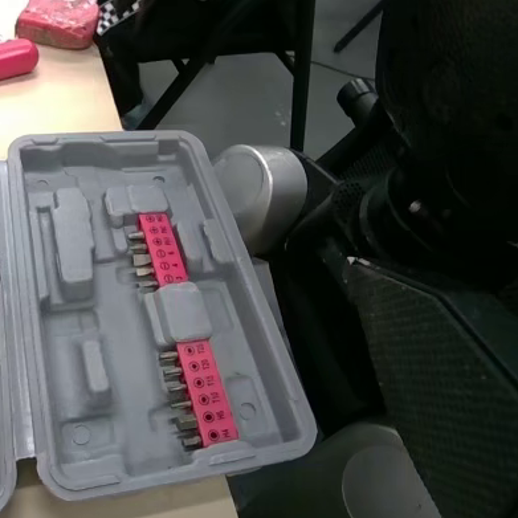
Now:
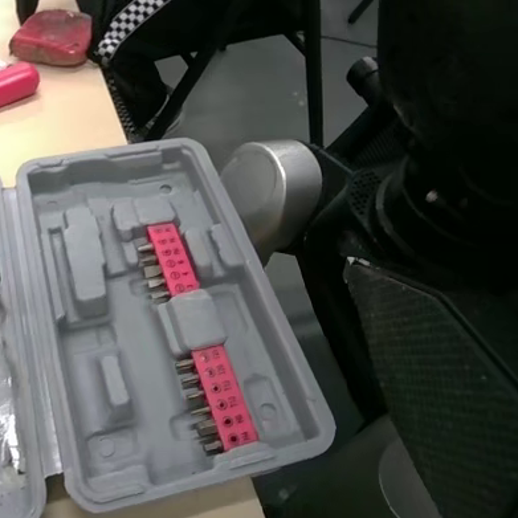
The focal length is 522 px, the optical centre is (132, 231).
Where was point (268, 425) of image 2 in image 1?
[247, 425]
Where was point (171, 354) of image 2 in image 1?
[155, 345]
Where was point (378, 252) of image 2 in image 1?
hidden
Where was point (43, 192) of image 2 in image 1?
[34, 170]
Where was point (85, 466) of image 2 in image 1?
[59, 452]
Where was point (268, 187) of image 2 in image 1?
[253, 190]
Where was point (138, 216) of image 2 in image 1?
[130, 203]
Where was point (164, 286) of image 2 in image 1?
[153, 276]
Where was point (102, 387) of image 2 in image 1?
[82, 373]
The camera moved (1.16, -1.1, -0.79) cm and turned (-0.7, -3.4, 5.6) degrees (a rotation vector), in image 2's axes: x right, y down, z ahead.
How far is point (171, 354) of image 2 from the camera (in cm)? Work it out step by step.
Same point in image 1: (155, 345)
Lens distortion: small
Corrected for the turn = (155, 345) rotated by (0.7, 3.4, -5.6) degrees = (197, 335)
Disparity in x = 197 − 171 = 26 px
Pixels from centre = 197 − 132 = 65 px
Depth = (focal length × move right − pixels from centre × move ahead) ÷ disparity = (522 × 1.16 − 65 × (-0.79)) ÷ 26 = (605.52 − (-51.35)) ÷ 26 = 656.87 ÷ 26 = 25.3 cm
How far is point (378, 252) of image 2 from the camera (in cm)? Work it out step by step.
Same point in image 1: hidden, so can't triangulate
Depth ≈ 31.2 cm
